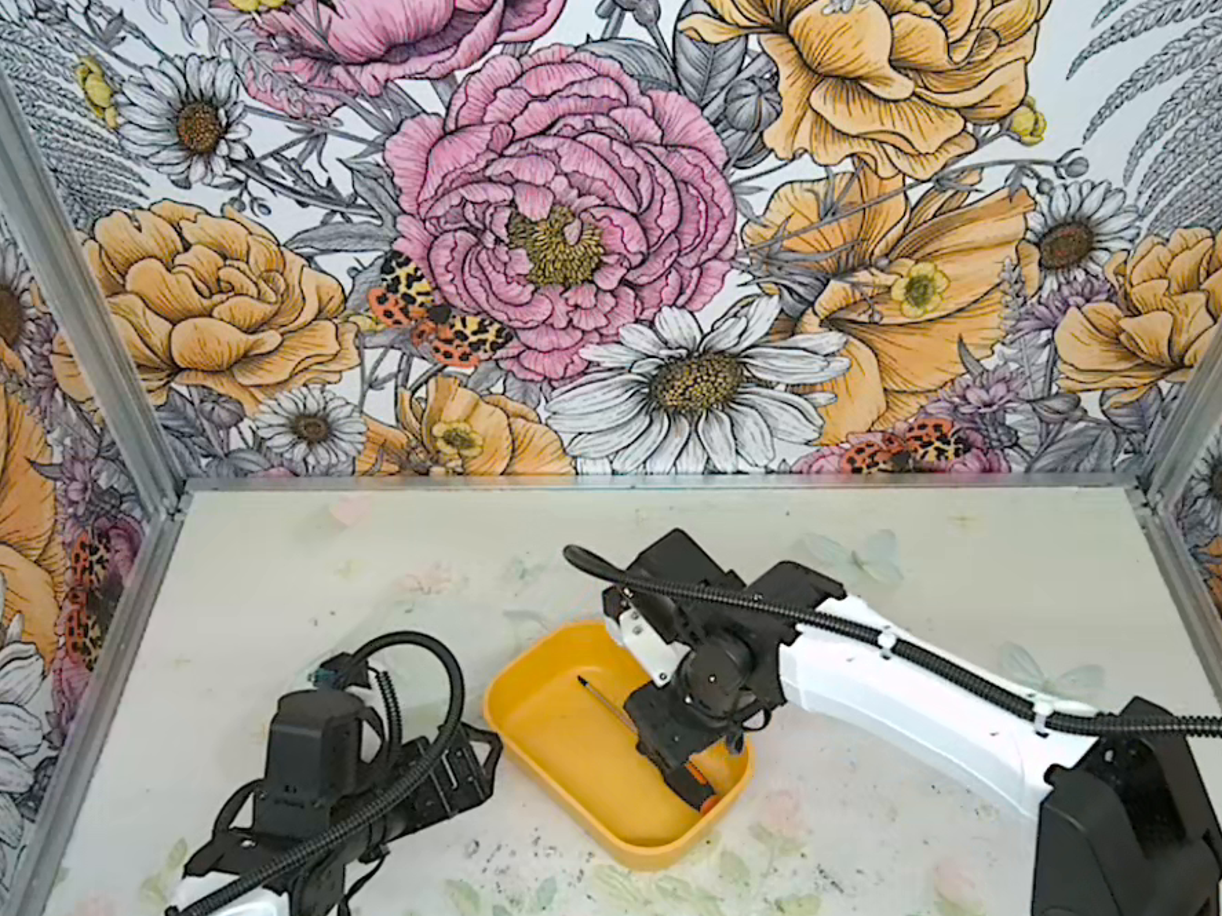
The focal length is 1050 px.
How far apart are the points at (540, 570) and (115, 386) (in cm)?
50.2
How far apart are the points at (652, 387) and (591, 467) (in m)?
0.139
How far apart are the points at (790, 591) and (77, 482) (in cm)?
81.1
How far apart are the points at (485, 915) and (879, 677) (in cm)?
47.4
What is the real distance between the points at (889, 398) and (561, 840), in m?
0.621
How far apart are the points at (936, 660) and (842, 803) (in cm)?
43.9
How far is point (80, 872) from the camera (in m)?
0.937
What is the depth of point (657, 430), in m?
1.228
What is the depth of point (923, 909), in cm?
90.8
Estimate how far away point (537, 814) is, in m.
0.958
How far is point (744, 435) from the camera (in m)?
1.237
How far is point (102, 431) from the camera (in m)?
1.146
